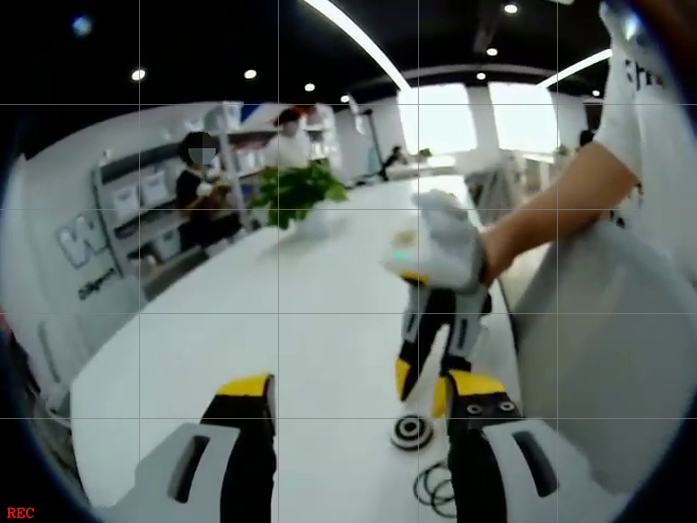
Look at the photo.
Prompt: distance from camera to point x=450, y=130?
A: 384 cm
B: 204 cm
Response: A

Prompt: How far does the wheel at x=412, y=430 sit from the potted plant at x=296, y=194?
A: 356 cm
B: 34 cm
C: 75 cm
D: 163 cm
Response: C

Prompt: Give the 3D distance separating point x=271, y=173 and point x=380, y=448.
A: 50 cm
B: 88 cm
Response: B

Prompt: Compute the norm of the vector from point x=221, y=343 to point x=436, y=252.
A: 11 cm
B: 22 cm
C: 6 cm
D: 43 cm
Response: D

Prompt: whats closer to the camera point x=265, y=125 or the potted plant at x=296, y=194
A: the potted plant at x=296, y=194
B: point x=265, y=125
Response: A

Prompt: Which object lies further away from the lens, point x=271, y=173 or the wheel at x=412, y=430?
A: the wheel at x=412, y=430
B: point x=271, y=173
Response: B

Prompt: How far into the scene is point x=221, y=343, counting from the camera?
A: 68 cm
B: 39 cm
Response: B

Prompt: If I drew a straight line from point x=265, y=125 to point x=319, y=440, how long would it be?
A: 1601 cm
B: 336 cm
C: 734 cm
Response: B

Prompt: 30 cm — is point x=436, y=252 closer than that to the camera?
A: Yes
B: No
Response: A

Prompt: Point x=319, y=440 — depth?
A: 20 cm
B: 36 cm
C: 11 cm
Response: A

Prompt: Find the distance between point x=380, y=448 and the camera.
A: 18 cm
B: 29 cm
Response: A

